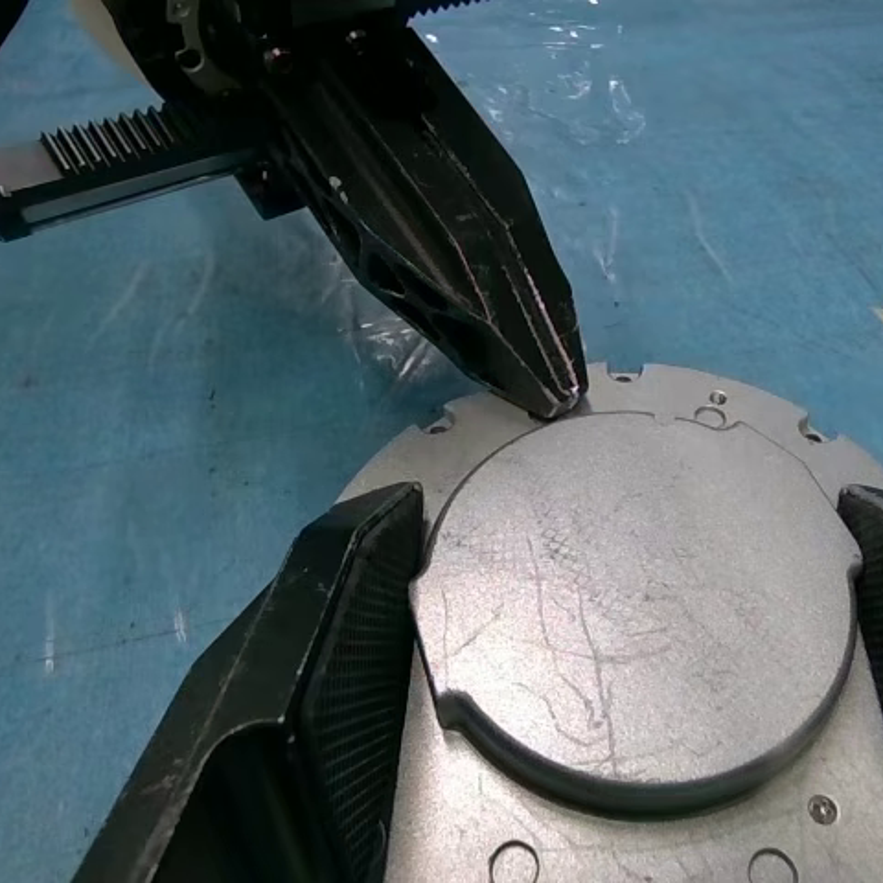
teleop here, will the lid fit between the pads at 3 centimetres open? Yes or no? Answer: no
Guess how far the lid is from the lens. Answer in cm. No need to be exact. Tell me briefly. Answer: The lid is at a depth of 9 centimetres.
